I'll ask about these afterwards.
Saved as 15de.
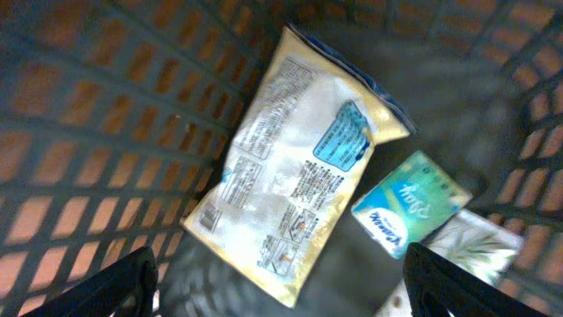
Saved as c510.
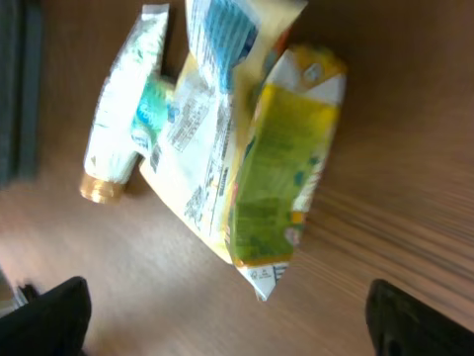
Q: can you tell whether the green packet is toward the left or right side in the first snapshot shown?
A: right
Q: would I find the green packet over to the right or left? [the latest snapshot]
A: left
